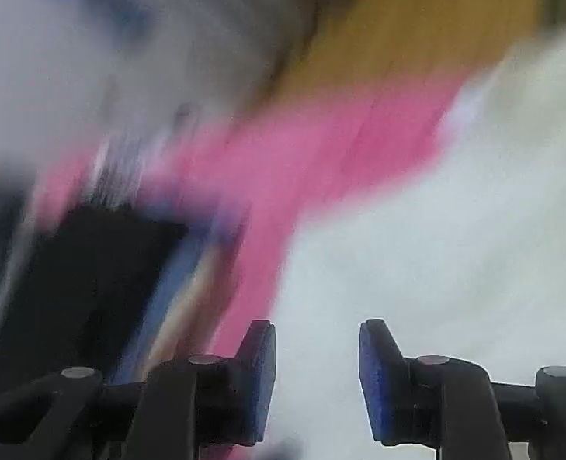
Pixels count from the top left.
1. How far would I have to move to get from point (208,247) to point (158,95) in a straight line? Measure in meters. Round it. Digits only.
1.29
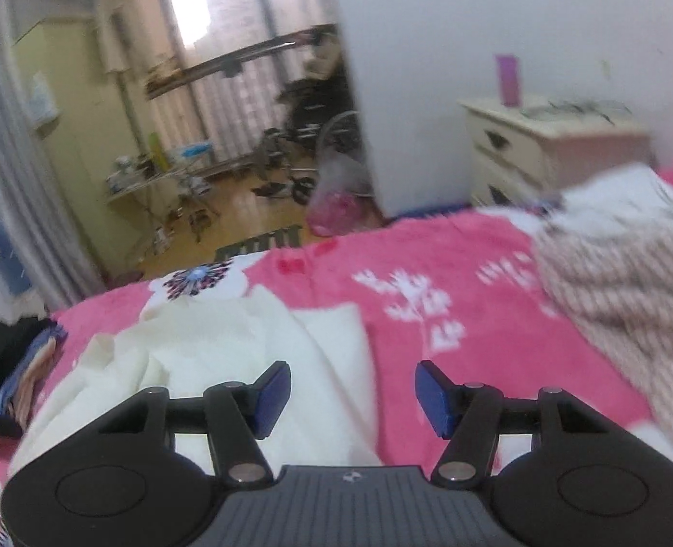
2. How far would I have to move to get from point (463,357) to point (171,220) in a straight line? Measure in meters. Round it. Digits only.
2.43
